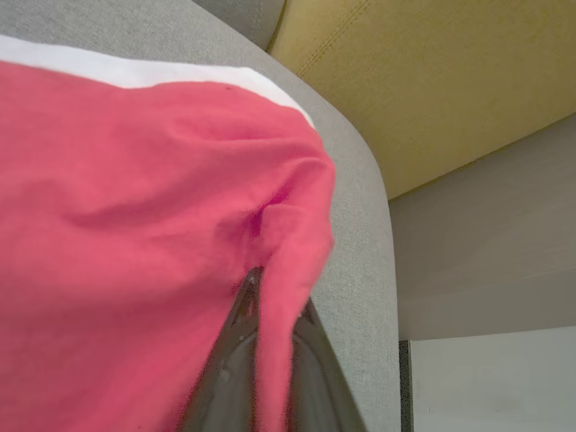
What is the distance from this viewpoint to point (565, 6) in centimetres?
30.5

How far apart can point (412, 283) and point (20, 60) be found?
1.716 ft

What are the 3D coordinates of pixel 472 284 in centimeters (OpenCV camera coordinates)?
(24.9, 9.3, 44.2)

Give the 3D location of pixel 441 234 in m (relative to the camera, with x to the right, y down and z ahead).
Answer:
(0.233, 0.029, 0.507)

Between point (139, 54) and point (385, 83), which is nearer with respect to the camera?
point (139, 54)

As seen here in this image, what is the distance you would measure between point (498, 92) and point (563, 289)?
25.6cm

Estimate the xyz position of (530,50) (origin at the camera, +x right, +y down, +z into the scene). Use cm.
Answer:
(23.8, -16.2, 33.9)

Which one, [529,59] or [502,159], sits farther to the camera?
[502,159]

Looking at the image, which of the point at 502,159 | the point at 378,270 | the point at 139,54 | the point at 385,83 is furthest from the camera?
the point at 502,159

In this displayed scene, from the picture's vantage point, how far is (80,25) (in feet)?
0.58

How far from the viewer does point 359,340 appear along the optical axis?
0.738 ft

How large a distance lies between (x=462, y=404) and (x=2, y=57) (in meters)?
0.78

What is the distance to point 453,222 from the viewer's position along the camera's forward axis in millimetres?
497

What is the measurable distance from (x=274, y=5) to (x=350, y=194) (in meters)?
0.30

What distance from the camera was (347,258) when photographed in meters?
0.25

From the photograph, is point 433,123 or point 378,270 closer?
point 378,270

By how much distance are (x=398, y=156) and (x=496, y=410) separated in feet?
1.57

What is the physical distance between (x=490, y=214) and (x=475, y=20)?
24.7 cm

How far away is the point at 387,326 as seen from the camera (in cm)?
25.7

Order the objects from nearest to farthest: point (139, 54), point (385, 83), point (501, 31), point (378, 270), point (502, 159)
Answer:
point (139, 54) → point (378, 270) → point (501, 31) → point (385, 83) → point (502, 159)

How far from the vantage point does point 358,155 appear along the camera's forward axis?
13.61 inches

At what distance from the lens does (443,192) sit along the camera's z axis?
1.728ft

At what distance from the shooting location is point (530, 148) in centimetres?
44.5
